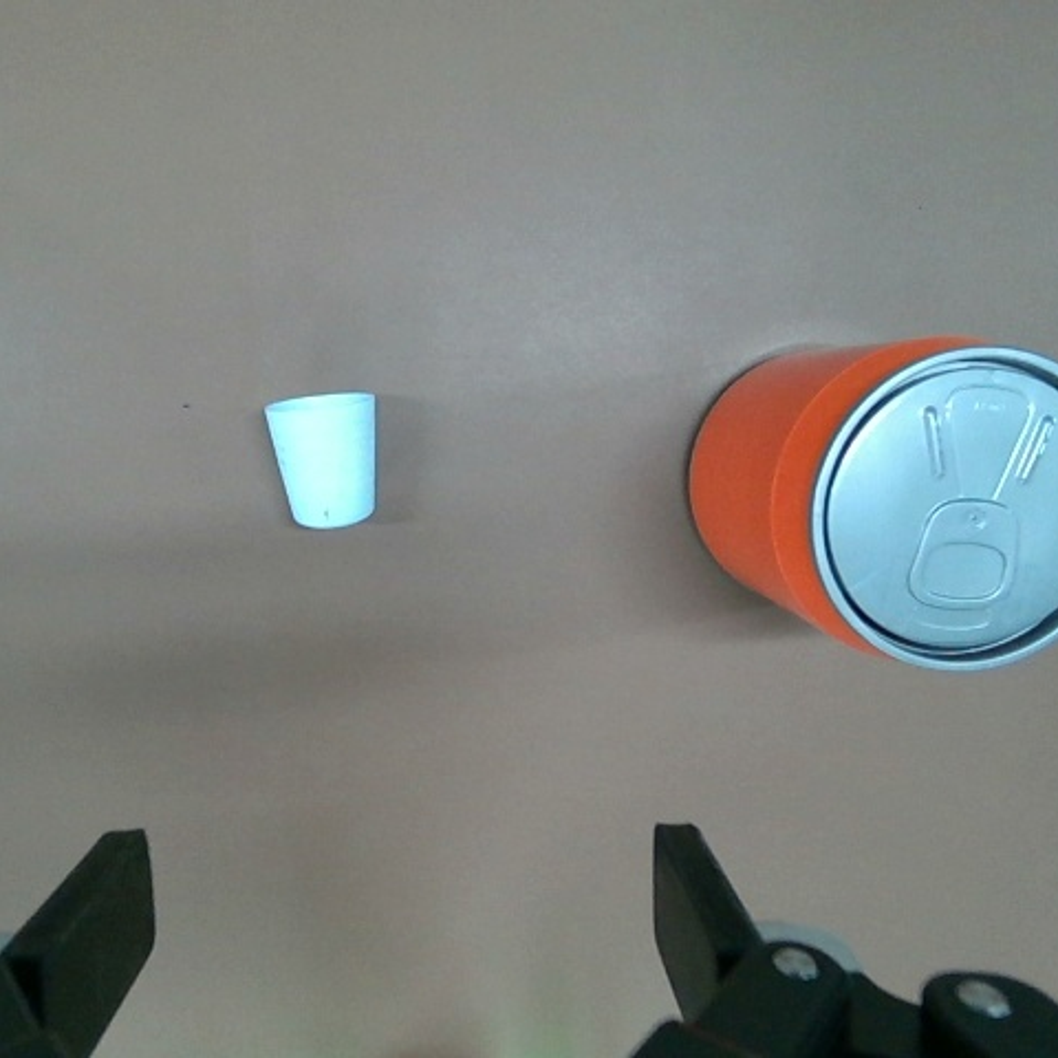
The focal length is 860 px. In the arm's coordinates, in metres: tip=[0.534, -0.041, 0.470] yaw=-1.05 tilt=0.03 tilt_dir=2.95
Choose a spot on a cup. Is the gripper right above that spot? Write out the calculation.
Cup: pixel (325, 435)
Going straight down, the gripper lands at: (451, 524)
Gap right in the picture ≈ -0.081 m
Gap up in the picture ≈ 0.068 m
Picture right, in the arm's axes = (cos(yaw), sin(yaw)) = (cos(-1.05), sin(-1.05)) = (0.498, -0.867)
Picture up, in the arm's axes = (-sin(yaw), cos(yaw)) = (0.867, 0.498)
Move = gap right * picture right + gap up * picture up = -0.081 * (0.498, -0.867) + 0.068 * (0.867, 0.498) = (0.019, 0.104) m
Target = tip + move = (0.534, -0.041) + (0.019, 0.104) = (0.553, 0.063) m
Distance to move = sqrt(0.019^2 + 0.104^2) = 0.106 m
Lined up (within 0.02 m)? 0.106 >= 0.02, so no
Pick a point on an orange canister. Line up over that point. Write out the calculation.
Orange canister: pixel (922, 494)
Going straight down, the gripper lands at: (451, 524)
Gap right in the picture ≈ 0.241 m
Gap up in the picture ≈ 0.038 m
Picture right, in the arm's axes = (cos(yaw), sin(yaw)) = (cos(-1.05), sin(-1.05)) = (0.498, -0.867)
Picture up, in the arm's axes = (-sin(yaw), cos(yaw)) = (0.867, 0.498)
Move = gap right * picture right + gap up * picture up = 0.241 * (0.498, -0.867) + 0.038 * (0.867, 0.498) = (0.153, -0.190) m
Target = tip + move = (0.534, -0.041) + (0.153, -0.190) = (0.687, -0.231) m
Distance to move = sqrt(0.153^2 + (-0.190)^2) = 0.244 m
Lined up already (within 0.02 m)? 0.244 >= 0.02, so no
